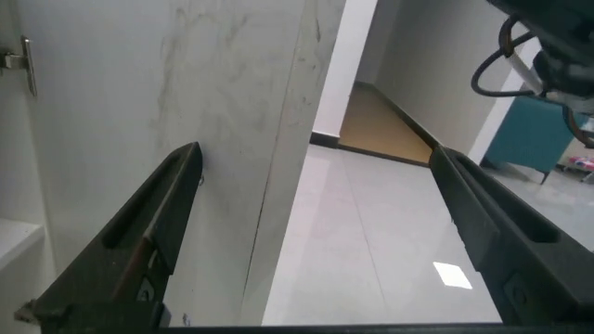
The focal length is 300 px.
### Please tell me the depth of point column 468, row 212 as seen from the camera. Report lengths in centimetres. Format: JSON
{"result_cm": 9.6}

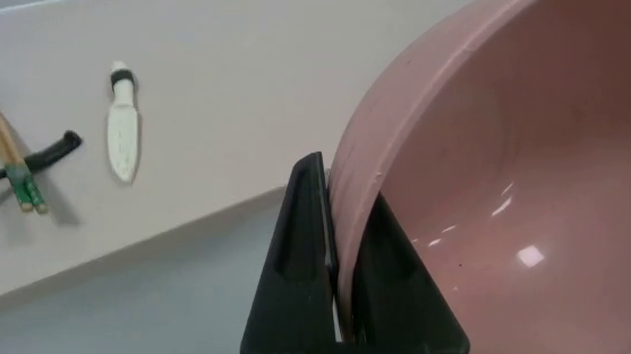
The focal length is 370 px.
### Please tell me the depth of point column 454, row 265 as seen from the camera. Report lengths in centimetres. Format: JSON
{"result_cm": 16.1}

